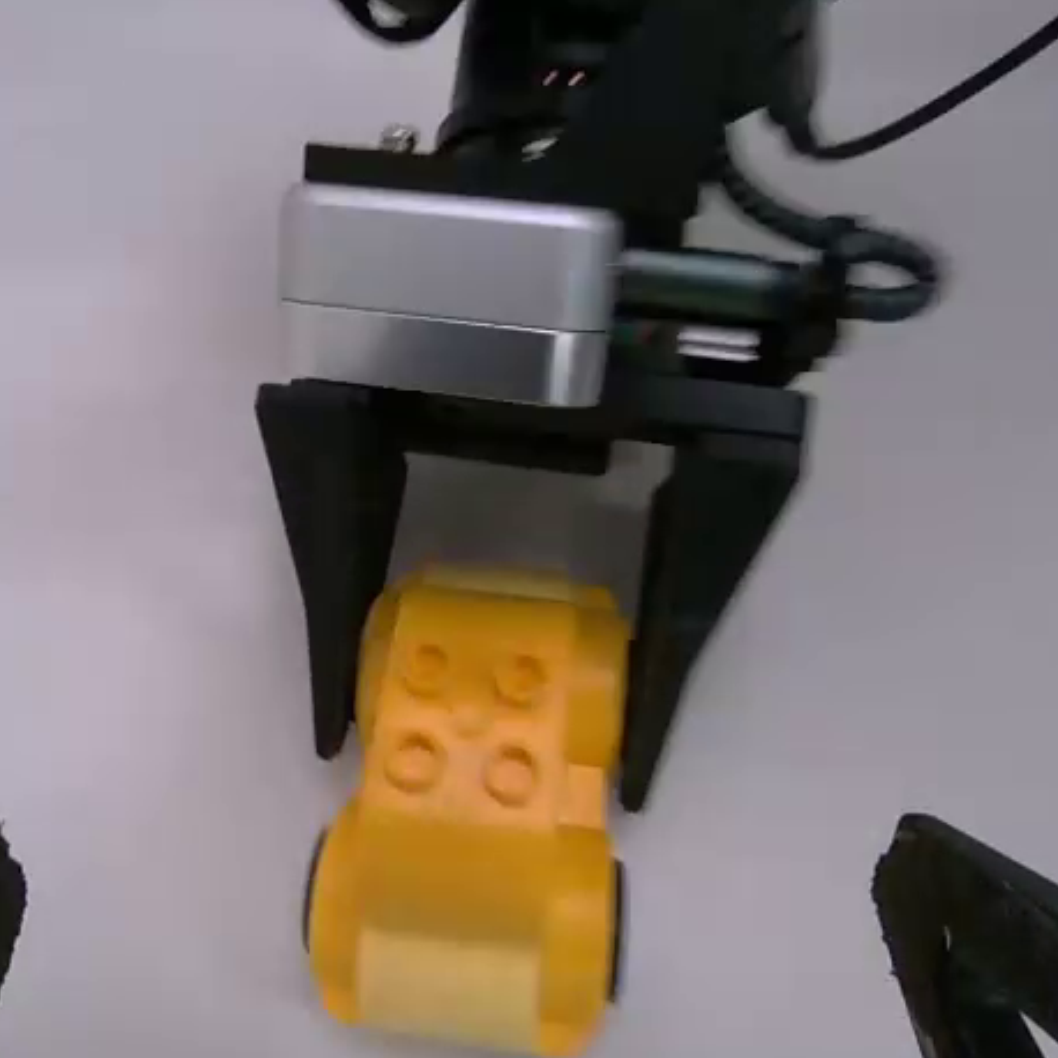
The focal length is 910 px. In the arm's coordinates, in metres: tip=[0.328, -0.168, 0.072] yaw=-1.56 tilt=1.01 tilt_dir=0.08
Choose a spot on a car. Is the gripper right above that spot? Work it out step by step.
Car: at (488, 772)
Spot straight below the gripper: (491, 951)
Error right in the picture ≈ 0.001 m
Error up in the picture ≈ 0.028 m
Picture right, in the arm's axes = (cos(yaw), sin(yaw)) = (cos(-1.56), sin(-1.56)) = (0.011, -1.000)
Picture up, in the arm's axes = (-sin(yaw), cos(yaw)) = (1.000, 0.011)
Move = error right × picture right + error up × picture up = 0.001 × (0.011, -1.000) + 0.028 × (1.000, 0.011) = (0.028, -0.001) m
Goal = tip + move = (0.328, -0.168) + (0.028, -0.001) = (0.356, -0.169) m
Distance to move = √(0.028² + (-0.001)²) = 0.028 m
Lined up (within 0.02 m)? 0.028 ≥ 0.02, so no
